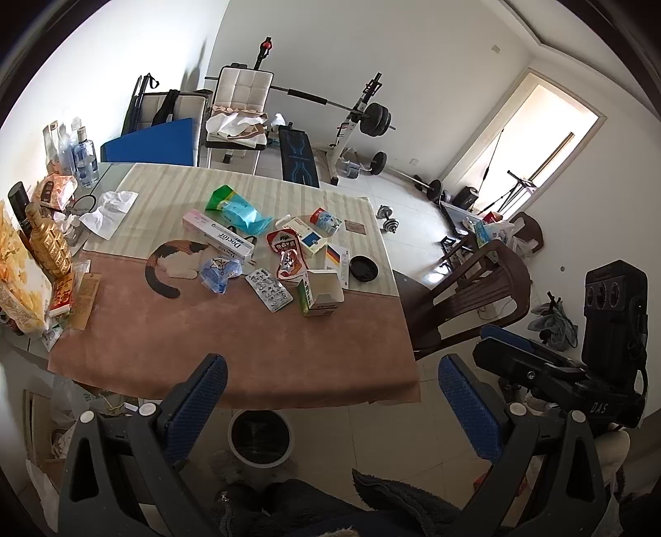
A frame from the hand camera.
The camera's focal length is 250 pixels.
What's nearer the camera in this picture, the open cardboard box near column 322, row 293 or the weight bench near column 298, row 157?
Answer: open cardboard box
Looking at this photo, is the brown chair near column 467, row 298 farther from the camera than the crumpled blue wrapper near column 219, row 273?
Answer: yep
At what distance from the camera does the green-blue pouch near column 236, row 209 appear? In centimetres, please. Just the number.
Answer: 63.7
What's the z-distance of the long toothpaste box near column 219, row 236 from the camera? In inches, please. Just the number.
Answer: 23.0
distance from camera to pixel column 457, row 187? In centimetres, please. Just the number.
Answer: 307.0
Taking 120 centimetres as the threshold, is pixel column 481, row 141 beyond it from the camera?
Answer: yep
